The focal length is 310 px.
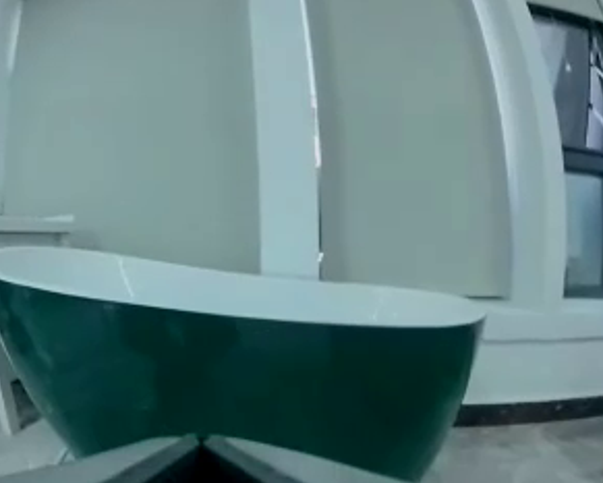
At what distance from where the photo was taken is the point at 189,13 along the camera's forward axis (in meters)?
1.292

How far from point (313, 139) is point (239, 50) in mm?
586

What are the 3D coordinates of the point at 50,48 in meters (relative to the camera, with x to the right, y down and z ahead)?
(-1.351, -1.204, 1.310)

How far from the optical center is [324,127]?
49.97 inches

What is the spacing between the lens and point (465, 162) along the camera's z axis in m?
1.258

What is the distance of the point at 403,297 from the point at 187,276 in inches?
28.24

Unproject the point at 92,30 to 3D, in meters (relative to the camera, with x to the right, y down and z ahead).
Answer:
(-1.039, -1.212, 1.303)

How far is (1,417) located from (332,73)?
186.1cm

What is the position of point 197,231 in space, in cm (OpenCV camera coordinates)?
(-43.6, -5.0, 128.6)

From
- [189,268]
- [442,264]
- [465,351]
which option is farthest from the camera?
[442,264]

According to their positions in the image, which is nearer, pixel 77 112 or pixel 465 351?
pixel 465 351

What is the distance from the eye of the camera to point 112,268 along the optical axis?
0.988 m

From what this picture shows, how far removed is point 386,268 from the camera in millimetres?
1266

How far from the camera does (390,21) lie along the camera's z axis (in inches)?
49.91

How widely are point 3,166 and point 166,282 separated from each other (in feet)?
4.655

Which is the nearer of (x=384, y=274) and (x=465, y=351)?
(x=465, y=351)

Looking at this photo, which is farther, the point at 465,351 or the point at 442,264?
the point at 442,264

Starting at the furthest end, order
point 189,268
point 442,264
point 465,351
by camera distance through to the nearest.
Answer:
point 442,264 → point 189,268 → point 465,351

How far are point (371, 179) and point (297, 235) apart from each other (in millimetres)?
391

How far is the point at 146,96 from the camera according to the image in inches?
50.98

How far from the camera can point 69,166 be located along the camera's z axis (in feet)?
4.275

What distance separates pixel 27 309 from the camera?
395 millimetres

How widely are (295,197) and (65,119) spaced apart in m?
1.306
